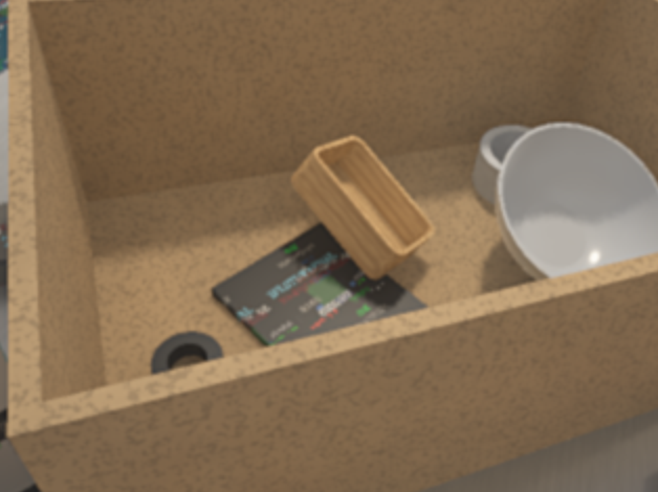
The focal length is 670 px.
what is distance of the tray at (371,197) to the camera
(in inches) Digits only.
27.1
From where this photo was taken, how far away is pixel (66,310), in inches? Digits only.
17.3
From this vantage point, how far off is pixel (554,61), in inches? Digits only.
29.8
Is pixel (648,459) nearer the camera than pixel (581,174), or is it the reverse?
pixel (648,459)
Give the depth of pixel (355,155) relative to the camera. (in inches) Digits only.
26.9
